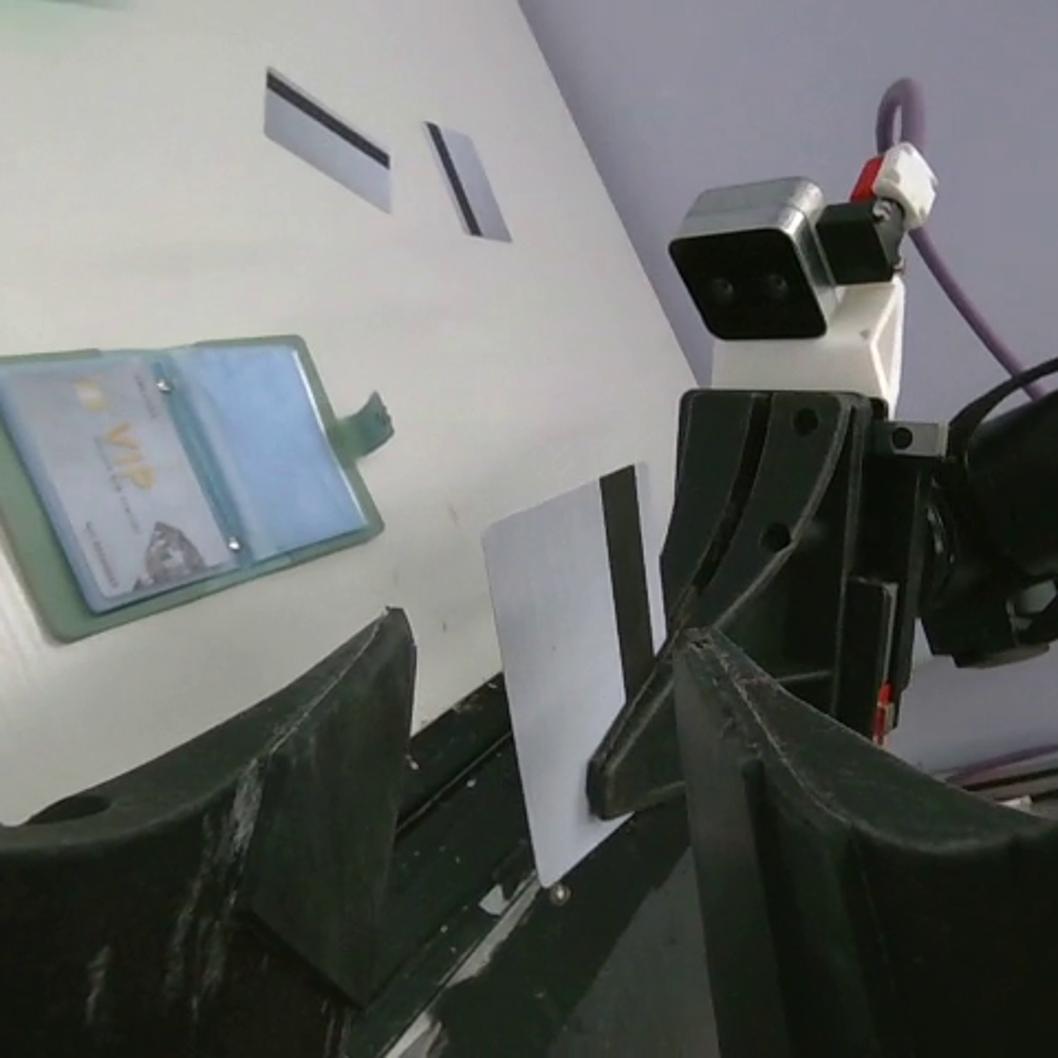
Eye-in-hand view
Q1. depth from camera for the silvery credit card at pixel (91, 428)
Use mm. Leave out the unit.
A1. 316

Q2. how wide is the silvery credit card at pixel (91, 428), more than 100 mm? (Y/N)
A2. N

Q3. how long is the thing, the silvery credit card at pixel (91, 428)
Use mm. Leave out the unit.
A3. 92

